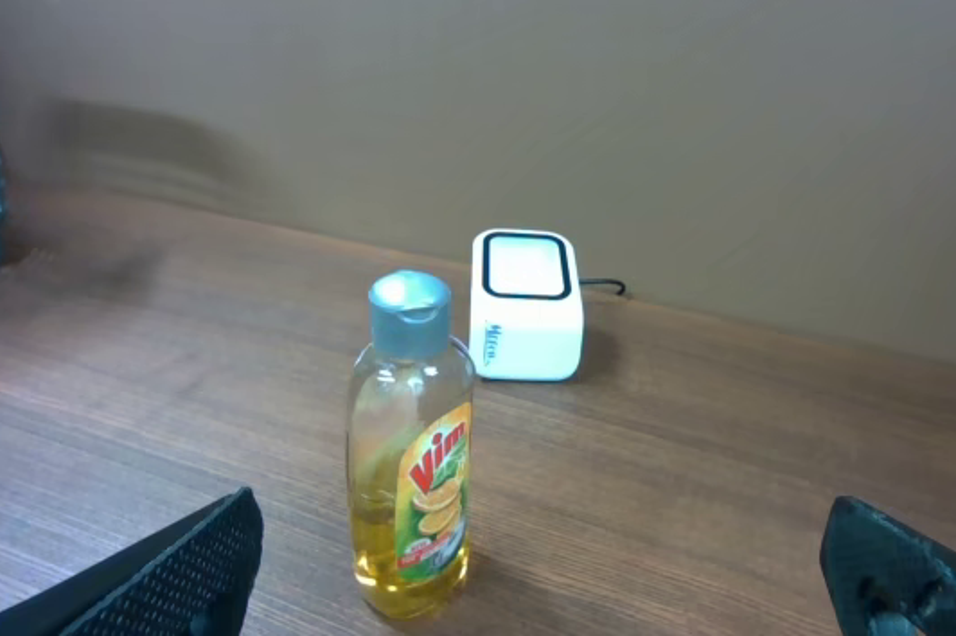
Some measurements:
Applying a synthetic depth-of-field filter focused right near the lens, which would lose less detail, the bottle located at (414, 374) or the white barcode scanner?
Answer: the bottle
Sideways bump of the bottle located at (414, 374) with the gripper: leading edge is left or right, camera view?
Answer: left
